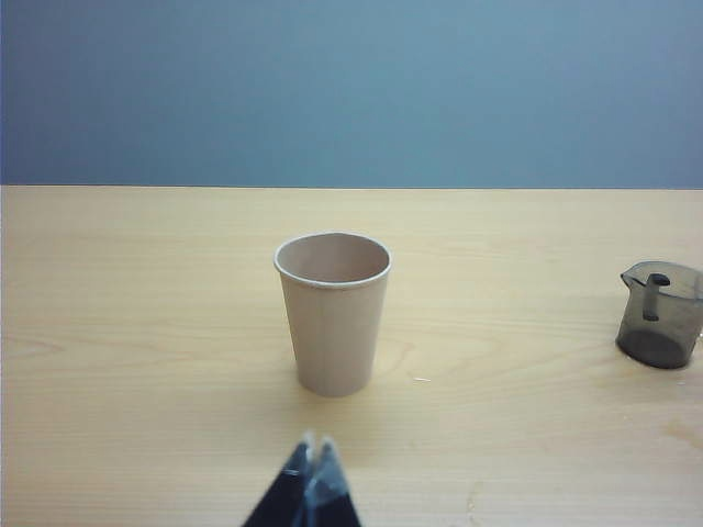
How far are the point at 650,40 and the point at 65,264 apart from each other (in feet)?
2.426

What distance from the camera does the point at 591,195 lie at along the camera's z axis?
70.1 centimetres

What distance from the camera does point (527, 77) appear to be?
0.659 m

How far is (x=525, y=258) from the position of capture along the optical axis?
524 millimetres

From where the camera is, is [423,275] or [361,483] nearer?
[361,483]

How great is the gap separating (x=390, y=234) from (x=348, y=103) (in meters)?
0.211

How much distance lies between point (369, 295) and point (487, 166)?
1.575 feet

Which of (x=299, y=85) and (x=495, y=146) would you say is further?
(x=495, y=146)

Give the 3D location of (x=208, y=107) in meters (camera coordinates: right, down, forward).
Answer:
(-0.205, -0.212, 0.671)

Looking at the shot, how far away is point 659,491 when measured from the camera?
273 mm

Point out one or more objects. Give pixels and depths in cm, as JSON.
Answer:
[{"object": "paper cup", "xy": [332, 312], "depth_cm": 29.6}]

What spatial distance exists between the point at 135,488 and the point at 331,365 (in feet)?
0.417

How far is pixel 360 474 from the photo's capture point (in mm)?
281

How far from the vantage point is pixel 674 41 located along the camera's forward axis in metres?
0.641

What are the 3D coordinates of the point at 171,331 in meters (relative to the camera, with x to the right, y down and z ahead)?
(-0.152, 0.053, 0.402)

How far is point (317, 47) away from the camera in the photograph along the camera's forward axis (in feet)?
2.092

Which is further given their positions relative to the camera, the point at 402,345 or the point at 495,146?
the point at 495,146

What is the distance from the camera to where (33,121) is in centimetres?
67.6
